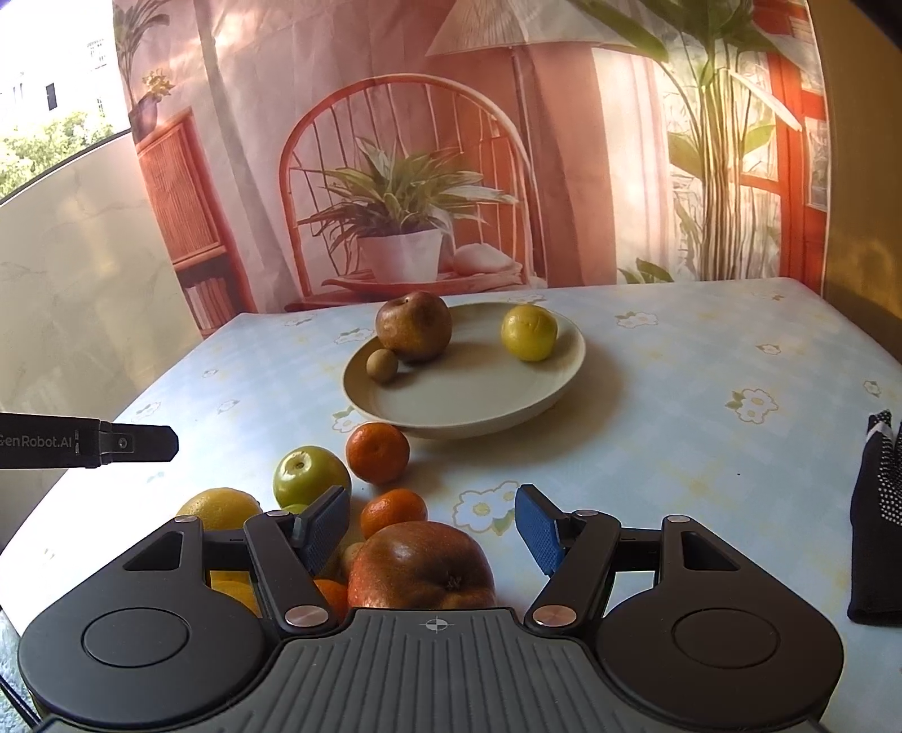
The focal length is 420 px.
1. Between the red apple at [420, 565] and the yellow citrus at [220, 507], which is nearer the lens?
That would be the red apple.
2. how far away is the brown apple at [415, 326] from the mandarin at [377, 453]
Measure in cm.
It's about 13.6 cm.
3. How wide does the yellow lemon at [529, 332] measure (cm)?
4.6 cm, roughly.
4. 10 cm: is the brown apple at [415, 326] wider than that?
No
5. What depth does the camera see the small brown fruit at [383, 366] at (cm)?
About 35.4 cm.
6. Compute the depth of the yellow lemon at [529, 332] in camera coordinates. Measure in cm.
Close to 32.1 cm.
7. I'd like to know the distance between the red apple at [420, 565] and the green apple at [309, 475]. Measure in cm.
~12.3 cm
